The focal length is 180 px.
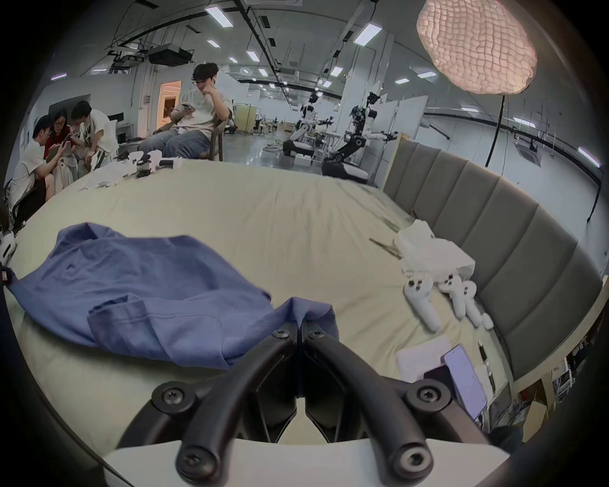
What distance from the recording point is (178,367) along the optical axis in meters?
0.15

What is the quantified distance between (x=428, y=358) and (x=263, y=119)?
729.5cm

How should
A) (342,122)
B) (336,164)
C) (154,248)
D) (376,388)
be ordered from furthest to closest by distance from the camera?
(342,122) > (336,164) > (154,248) > (376,388)

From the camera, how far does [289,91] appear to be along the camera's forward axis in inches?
201.47

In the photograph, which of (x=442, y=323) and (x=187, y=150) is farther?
(x=187, y=150)

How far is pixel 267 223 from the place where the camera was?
44.3cm

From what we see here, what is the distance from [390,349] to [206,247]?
0.35 m

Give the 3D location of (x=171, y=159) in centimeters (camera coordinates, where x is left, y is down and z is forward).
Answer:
(66.8, -42.7, 67.7)

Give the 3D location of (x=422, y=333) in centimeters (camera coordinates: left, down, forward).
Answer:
(-22.1, 16.8, 26.5)

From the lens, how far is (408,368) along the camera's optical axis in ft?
0.68

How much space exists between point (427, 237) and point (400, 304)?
10.67 inches

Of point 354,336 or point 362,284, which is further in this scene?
point 362,284

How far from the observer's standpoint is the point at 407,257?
1.402ft

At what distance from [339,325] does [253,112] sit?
729.8 cm

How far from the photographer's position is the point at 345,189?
824mm

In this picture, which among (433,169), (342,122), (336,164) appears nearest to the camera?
(433,169)

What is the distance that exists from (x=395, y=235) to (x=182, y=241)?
23.27 inches

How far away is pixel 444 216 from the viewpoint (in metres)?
0.54

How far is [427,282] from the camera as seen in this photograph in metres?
0.31

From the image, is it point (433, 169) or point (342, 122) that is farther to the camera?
point (342, 122)

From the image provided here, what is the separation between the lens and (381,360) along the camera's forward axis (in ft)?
0.71

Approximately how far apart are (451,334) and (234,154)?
12.995ft

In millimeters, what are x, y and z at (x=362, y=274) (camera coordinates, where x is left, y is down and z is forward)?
(-122, 65, 366)
